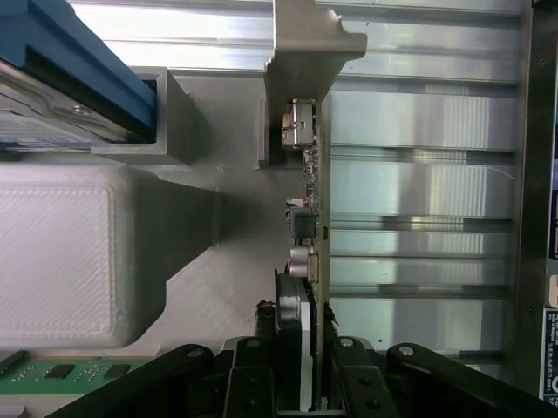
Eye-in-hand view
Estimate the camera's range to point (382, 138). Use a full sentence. Measured from the camera, point (382, 138) is 0.20 meters away.
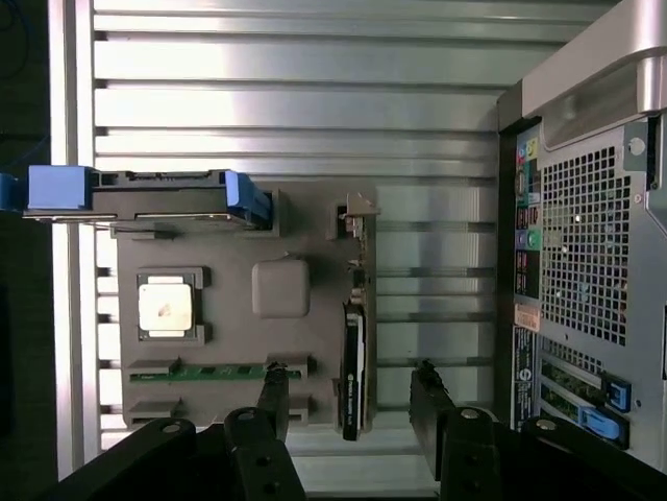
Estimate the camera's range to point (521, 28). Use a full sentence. Measured from the camera, point (521, 28) is 0.35 meters away.
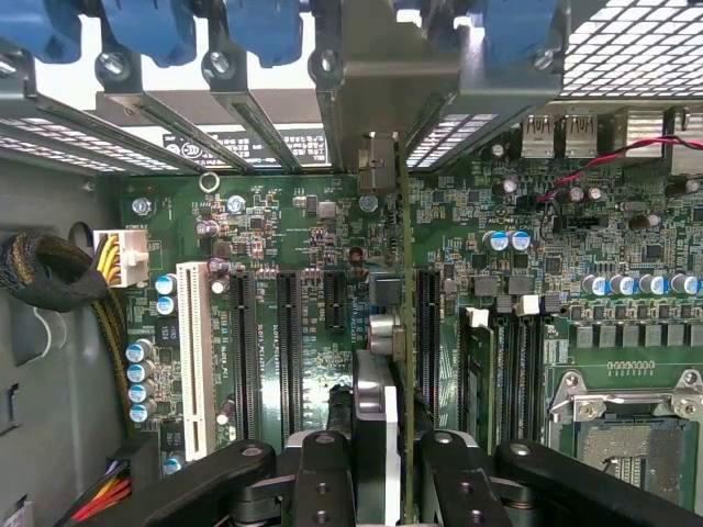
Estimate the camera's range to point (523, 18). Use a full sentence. Measured from the camera, point (523, 18) is 0.07 meters away.
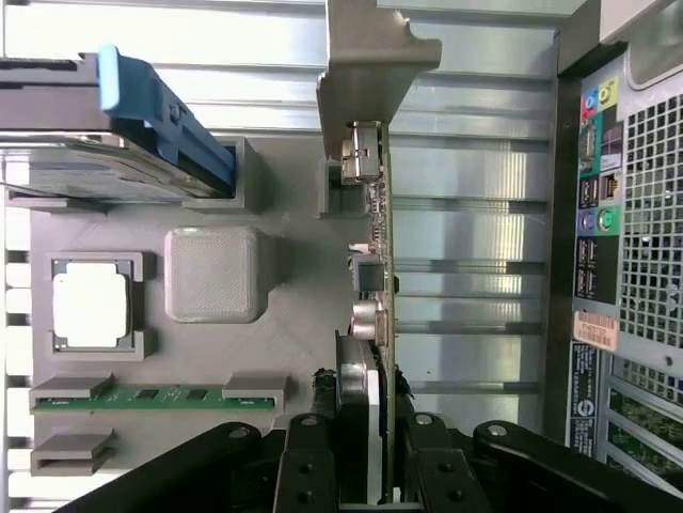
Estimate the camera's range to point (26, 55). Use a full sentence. Measured from the camera, point (26, 55) is 0.26 meters away.
